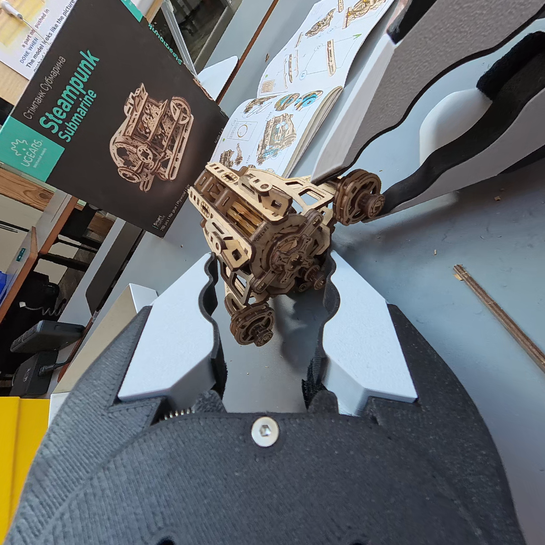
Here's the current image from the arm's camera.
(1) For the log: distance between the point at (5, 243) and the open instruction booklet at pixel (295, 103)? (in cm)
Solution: 472
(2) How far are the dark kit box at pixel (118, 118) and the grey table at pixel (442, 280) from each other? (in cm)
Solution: 34
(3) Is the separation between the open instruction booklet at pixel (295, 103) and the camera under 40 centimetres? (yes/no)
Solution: Yes.
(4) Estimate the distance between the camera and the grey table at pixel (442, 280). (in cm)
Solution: 12
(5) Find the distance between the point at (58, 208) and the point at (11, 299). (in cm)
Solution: 54
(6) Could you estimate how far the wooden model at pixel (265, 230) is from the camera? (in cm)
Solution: 11
